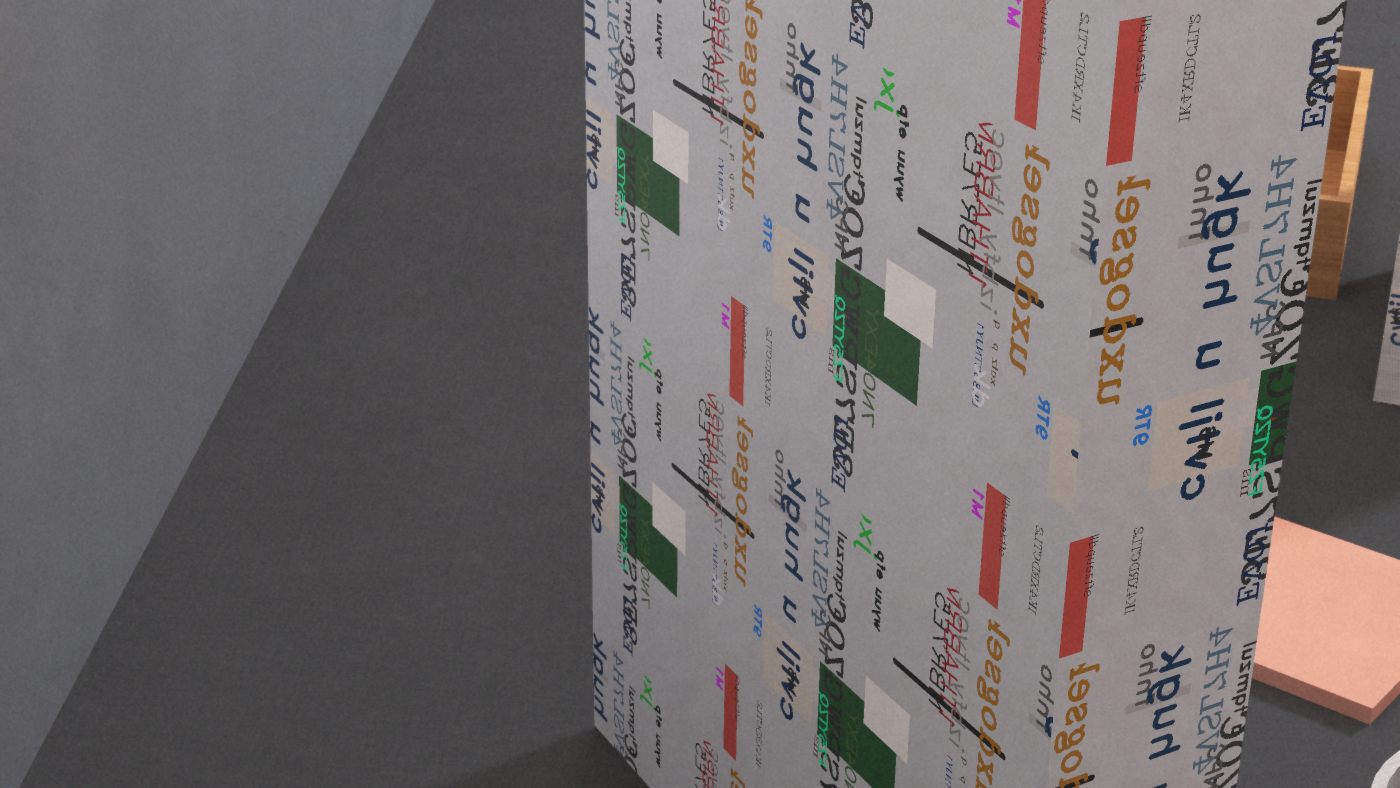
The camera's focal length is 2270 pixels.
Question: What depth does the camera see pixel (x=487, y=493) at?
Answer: Pixel (x=487, y=493) sits about 31.4 inches away.

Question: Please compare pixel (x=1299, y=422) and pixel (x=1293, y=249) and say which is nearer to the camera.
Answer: Pixel (x=1293, y=249) is closer.

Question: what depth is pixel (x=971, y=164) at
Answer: 17.2 inches from the camera.

